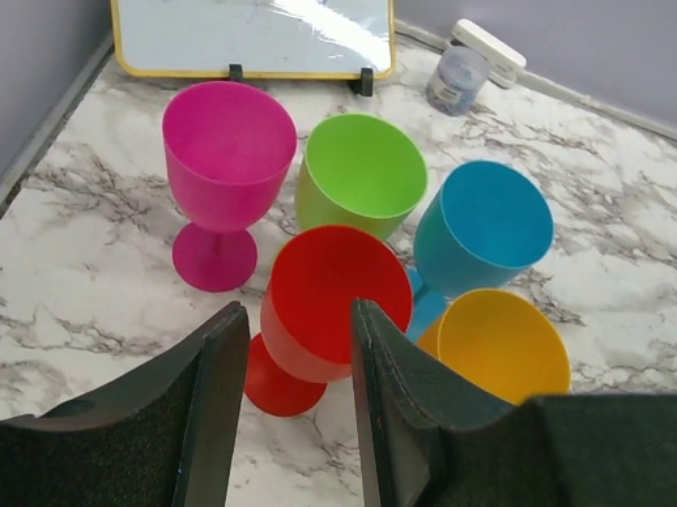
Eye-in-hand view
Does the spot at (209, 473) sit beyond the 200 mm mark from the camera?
no

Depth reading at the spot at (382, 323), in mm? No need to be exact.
121

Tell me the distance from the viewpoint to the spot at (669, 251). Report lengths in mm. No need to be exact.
607

